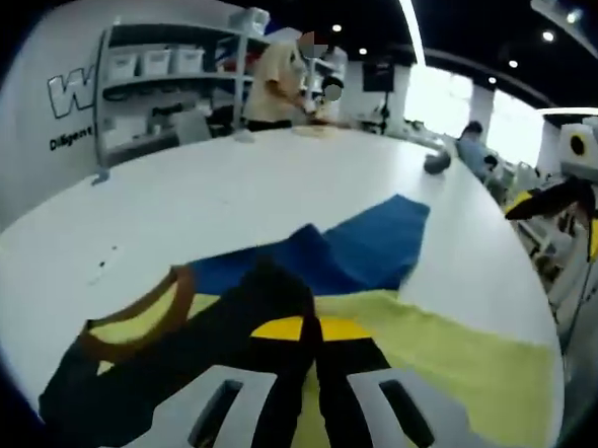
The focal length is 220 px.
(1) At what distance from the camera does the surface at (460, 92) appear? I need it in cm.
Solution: 301.8 cm
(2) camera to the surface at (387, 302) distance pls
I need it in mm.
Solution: 182 mm
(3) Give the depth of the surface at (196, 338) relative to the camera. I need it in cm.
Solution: 13.5 cm
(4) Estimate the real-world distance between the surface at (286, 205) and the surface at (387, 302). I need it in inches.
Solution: 9.1 in
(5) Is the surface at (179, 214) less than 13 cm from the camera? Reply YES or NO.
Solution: NO
